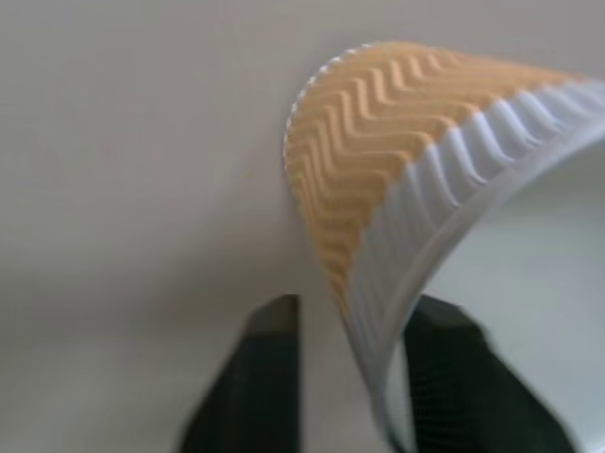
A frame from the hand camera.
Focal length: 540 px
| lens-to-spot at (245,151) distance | 144 millimetres. |
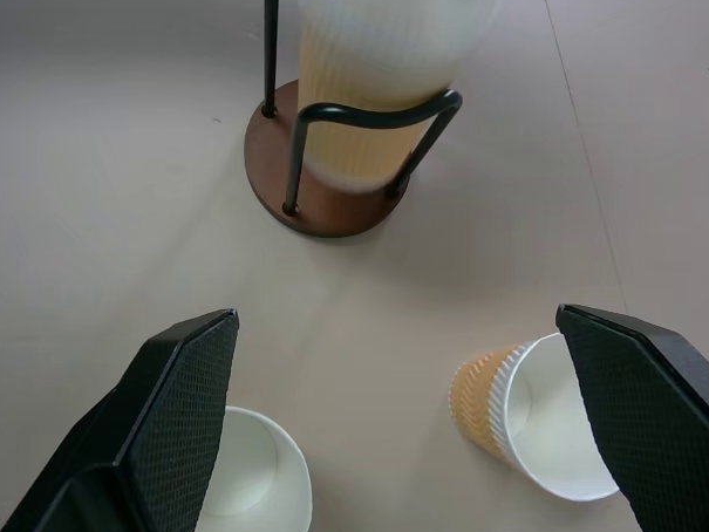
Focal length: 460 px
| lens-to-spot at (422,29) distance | 151 millimetres. |
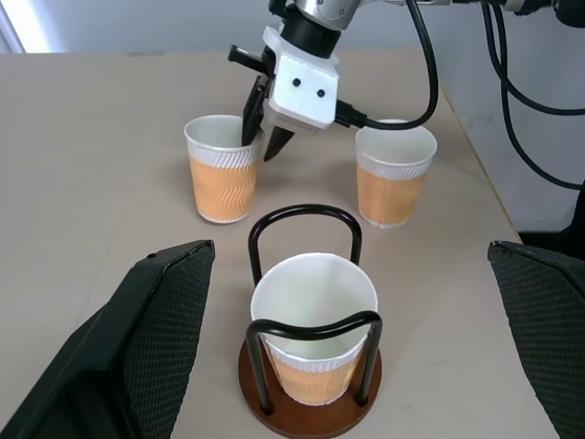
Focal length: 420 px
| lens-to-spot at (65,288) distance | 367 millimetres. |
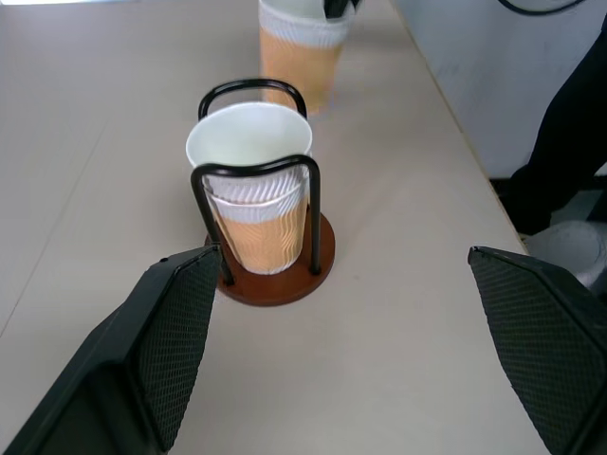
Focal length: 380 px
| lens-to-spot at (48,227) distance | 329 millimetres. |
